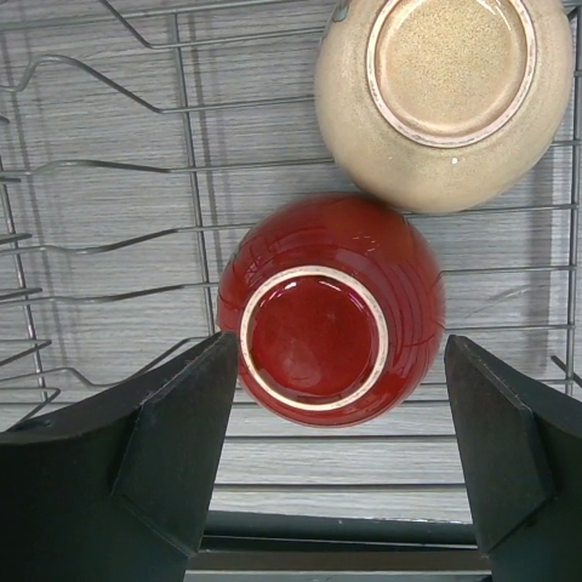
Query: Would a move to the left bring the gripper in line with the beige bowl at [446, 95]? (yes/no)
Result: No.
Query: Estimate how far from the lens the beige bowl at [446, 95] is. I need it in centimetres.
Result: 16.8
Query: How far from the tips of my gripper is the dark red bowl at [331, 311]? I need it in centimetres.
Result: 3.5
